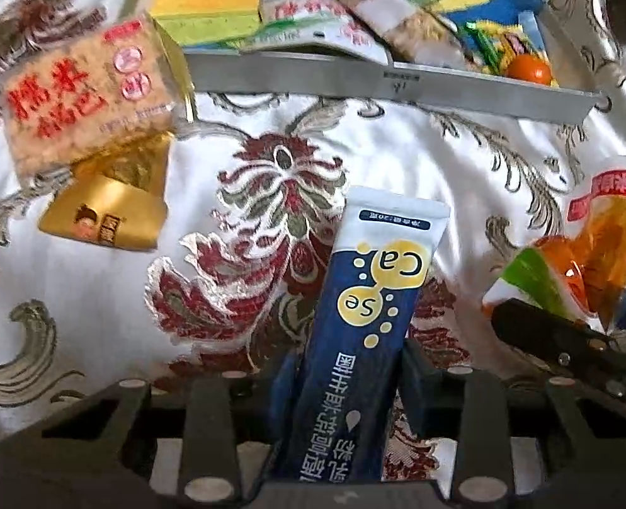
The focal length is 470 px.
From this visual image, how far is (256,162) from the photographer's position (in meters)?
0.240

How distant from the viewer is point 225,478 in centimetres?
6.4

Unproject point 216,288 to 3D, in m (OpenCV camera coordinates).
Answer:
(-0.044, 0.016, 0.212)

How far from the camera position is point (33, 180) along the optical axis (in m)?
0.217

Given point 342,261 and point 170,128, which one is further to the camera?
point 170,128

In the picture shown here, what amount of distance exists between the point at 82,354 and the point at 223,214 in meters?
0.095

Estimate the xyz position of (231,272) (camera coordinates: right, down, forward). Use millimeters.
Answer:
(-38, 8, 217)

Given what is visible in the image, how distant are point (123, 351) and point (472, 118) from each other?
26.0 cm

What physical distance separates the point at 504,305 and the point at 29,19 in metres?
0.347

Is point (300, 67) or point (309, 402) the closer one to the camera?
point (309, 402)

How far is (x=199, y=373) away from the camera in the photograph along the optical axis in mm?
195

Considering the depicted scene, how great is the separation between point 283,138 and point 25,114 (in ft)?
0.480

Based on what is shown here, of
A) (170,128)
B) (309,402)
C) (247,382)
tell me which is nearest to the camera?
(247,382)

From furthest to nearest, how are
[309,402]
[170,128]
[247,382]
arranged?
[170,128] > [309,402] > [247,382]

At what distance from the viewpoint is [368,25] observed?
0.971 ft

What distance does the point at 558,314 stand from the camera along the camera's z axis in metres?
0.168

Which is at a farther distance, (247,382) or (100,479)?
(247,382)

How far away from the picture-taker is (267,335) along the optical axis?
0.694ft

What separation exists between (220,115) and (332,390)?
199mm

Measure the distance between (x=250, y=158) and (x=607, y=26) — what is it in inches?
14.71

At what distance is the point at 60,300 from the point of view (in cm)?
18.7

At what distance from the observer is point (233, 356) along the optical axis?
0.203 meters

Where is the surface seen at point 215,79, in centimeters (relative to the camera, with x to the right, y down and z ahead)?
(-6.2, -10.8, 27.3)
